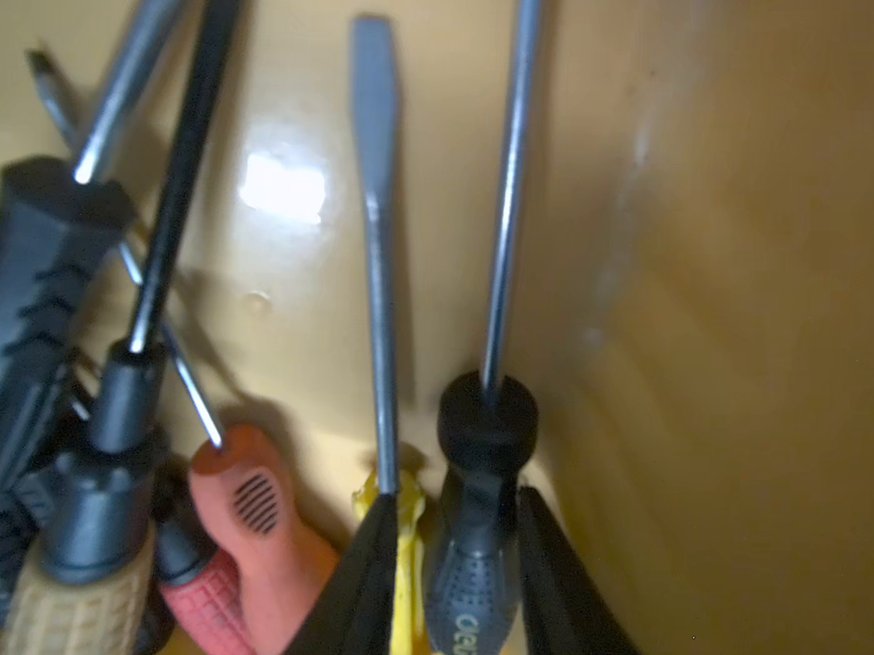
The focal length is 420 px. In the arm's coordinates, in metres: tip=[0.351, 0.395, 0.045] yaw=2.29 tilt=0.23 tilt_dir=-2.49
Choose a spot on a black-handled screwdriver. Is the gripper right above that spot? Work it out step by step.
Black-handled screwdriver: at (483, 418)
Going straight down, the gripper lands at: (449, 531)
Offset right in the picture ≈ 0.007 m
Offset up in the picture ≈ 0.027 m
Picture right, in the arm's axes = (cos(yaw), sin(yaw)) = (cos(2.29), sin(2.29)) = (-0.659, 0.752)
Picture up, in the arm's axes = (-sin(yaw), cos(yaw)) = (-0.752, -0.659)
Move = offset right × picture right + offset up × picture up = 0.007 × (-0.659, 0.752) + 0.027 × (-0.752, -0.659) = (-0.025, -0.013) m
Target = tip + move = (0.351, 0.395) + (-0.025, -0.013) = (0.326, 0.382) m
Distance to move = √((-0.025)² + (-0.013)²) = 0.028 m
Lined up (within 0.02 m)? 0.028 ≥ 0.02, so no
